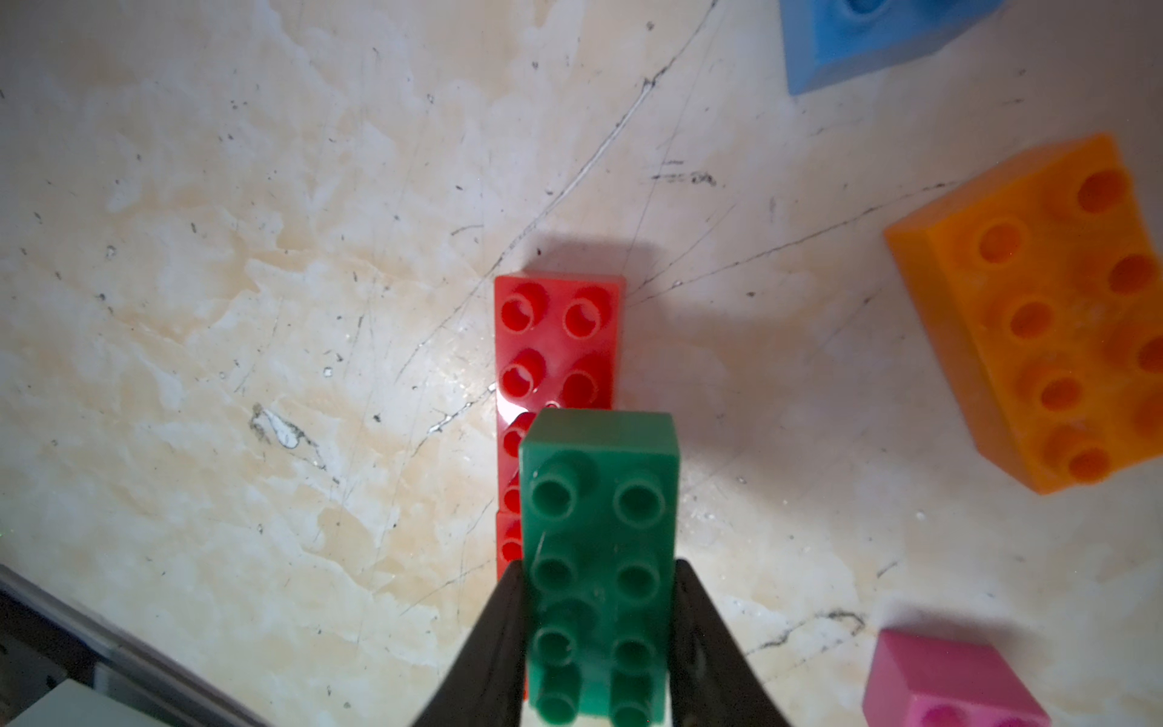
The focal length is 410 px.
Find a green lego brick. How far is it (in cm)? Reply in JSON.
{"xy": [599, 460], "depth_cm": 8.2}
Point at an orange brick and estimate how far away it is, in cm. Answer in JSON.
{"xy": [1027, 263], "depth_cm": 8.4}
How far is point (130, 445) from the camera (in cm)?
17.1
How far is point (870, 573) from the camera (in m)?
0.13
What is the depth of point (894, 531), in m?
0.12
